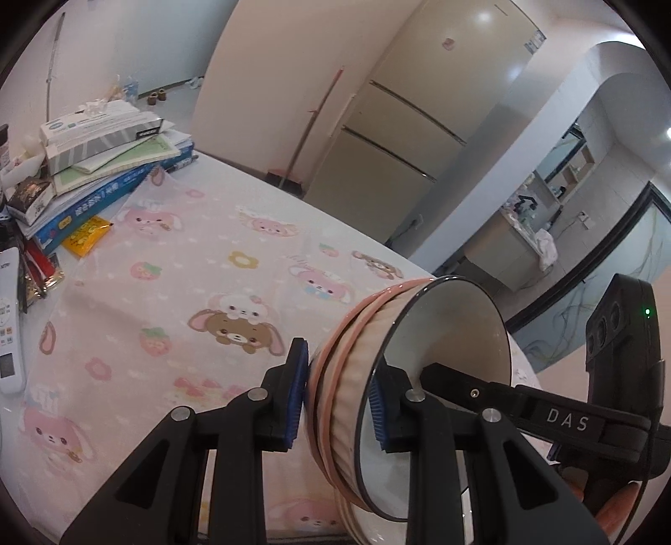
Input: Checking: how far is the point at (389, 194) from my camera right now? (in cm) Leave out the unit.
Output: 120.4
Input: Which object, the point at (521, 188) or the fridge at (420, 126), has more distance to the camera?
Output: point at (521, 188)
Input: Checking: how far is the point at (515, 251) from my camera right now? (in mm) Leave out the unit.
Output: 1473
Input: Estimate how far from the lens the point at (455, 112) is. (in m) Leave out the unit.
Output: 0.860
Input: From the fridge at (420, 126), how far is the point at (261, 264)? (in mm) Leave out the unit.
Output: 1021
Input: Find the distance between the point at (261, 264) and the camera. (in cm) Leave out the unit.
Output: 29.9
